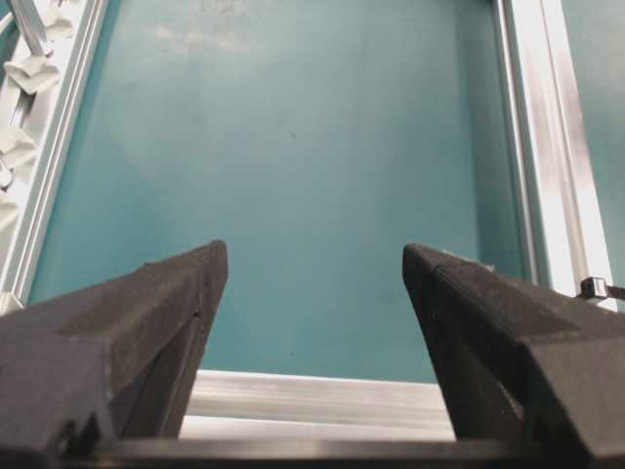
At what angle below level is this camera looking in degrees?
63

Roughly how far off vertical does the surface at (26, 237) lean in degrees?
12

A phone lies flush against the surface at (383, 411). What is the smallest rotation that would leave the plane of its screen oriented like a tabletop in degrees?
18

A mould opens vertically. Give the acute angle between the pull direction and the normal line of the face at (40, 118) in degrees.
0

